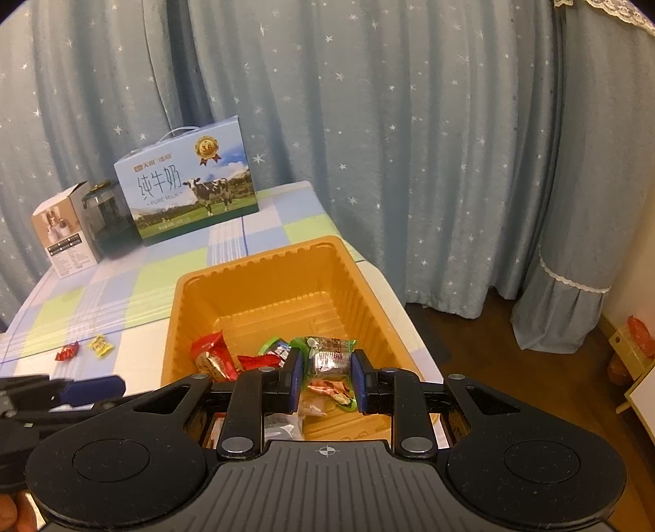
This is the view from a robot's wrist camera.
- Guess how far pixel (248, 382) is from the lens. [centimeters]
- roughly 8.6 cm
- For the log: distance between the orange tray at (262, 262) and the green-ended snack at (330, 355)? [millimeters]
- roughly 261 mm
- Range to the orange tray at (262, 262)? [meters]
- roughly 0.377 m
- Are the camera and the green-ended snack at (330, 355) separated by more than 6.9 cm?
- yes
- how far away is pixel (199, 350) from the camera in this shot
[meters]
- roughly 0.277 m
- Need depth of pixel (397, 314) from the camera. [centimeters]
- roughly 35.7 cm
